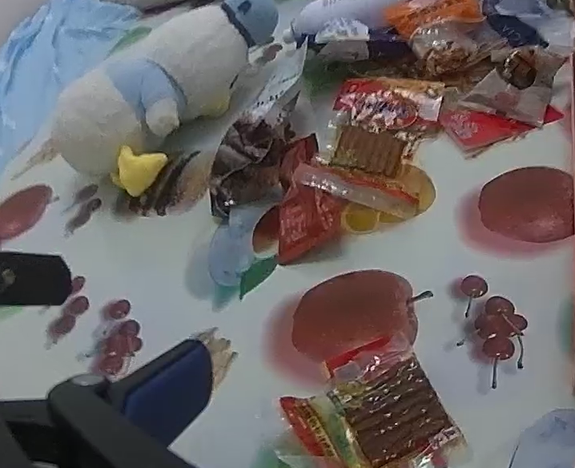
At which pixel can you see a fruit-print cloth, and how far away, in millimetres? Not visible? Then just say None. (201, 276), 453 mm
